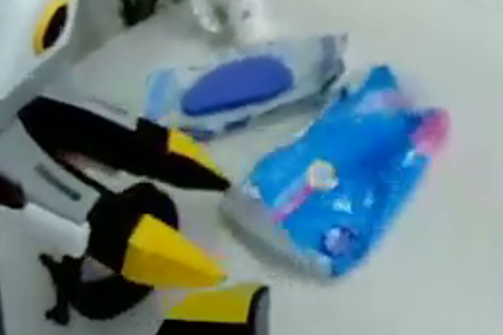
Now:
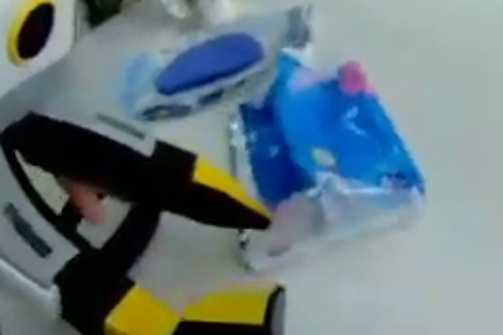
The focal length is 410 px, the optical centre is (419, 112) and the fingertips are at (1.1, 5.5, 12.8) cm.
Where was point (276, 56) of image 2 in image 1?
[307, 87]
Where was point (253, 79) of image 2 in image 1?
[282, 109]
